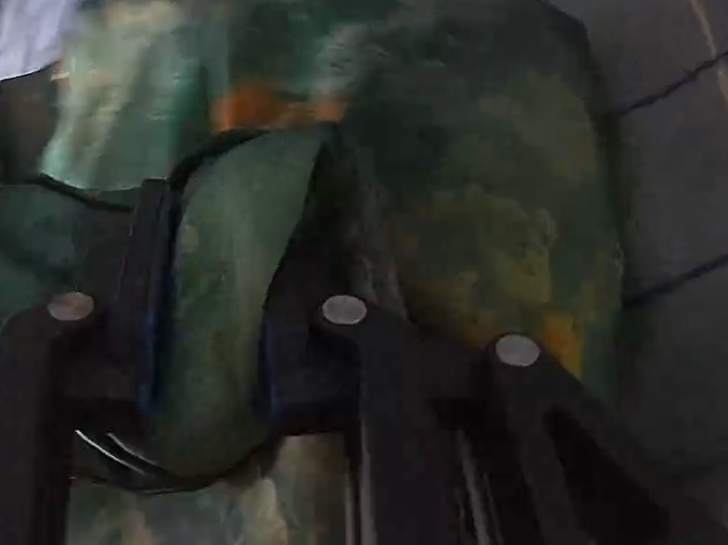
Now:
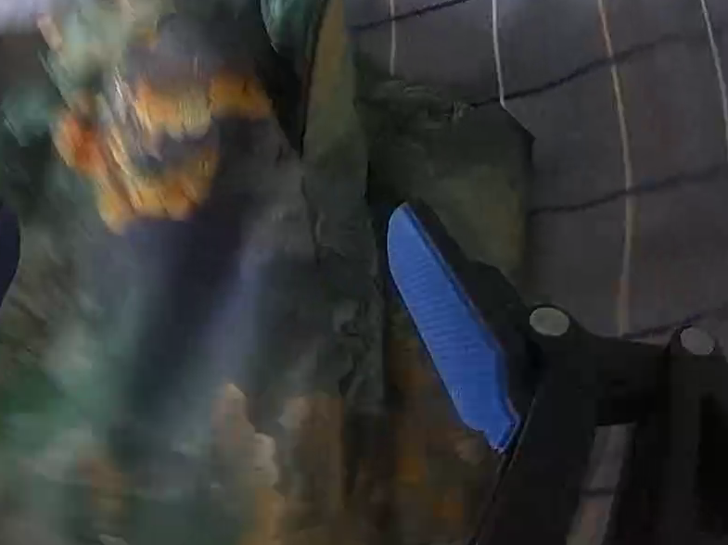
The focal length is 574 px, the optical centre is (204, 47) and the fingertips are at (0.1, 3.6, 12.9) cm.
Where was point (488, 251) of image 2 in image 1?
[554, 171]
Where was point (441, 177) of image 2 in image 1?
[477, 97]
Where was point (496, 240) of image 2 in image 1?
[564, 157]
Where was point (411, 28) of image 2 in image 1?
out of view
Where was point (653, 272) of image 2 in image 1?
out of view
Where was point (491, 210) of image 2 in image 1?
[551, 122]
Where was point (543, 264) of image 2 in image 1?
[635, 171]
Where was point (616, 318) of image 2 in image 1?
out of view
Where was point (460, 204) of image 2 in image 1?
[507, 123]
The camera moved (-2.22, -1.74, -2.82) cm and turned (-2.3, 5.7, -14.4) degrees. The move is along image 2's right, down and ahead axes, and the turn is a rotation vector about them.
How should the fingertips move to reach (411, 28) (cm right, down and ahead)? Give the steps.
Match in image 1: out of view, so can't triangulate
Estimated depth ~ 22.9 cm
Right of the camera ~ 8.7 cm
Down from the camera ~ -0.8 cm
From the fingertips = (right, down, depth) - fingertips = (8.7, -0.8, 22.9) - (0.1, 3.6, 12.9) = (8.6, -4.4, 10.0) cm
Between the fingers? no
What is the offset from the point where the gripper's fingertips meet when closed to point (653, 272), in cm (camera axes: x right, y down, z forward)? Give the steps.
Match in image 1: out of view, so can't triangulate
Estimated depth ~ 12.6 cm
Right of the camera ~ 13.9 cm
Down from the camera ~ 7.0 cm
From the fingertips = (right, down, depth) - fingertips = (13.9, 7.0, 12.6) - (0.1, 3.6, 12.9) = (13.8, 3.4, -0.3) cm
Between the fingers? no
